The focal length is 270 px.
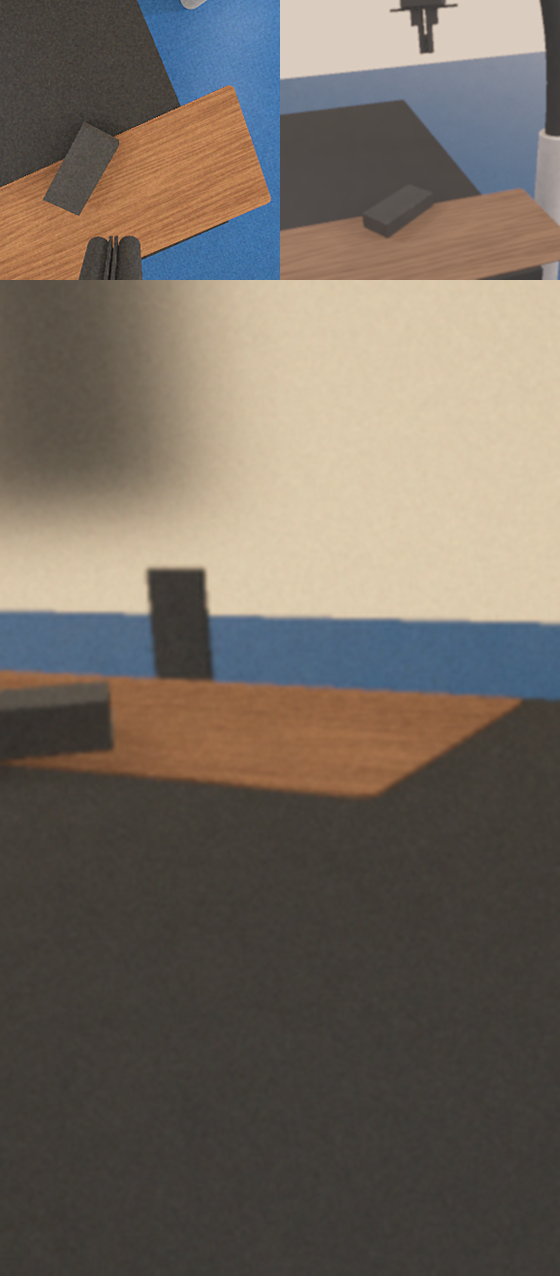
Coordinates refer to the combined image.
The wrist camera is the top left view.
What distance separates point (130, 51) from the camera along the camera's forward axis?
0.421m

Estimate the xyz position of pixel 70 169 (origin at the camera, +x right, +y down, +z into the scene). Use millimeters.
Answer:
(-114, 48, 429)

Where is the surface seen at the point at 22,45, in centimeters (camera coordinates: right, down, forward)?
(-18.2, -14.7, 40.4)

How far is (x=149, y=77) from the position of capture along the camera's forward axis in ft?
1.427

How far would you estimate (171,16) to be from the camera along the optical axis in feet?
3.512

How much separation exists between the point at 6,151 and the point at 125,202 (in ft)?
0.742

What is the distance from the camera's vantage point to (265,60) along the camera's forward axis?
3.789 ft

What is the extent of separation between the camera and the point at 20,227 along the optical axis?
48.7cm

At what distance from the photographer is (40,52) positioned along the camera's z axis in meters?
0.409

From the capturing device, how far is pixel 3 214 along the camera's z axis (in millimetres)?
477

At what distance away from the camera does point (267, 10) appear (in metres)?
1.097

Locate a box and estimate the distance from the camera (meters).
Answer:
(81, 169), 0.431 meters
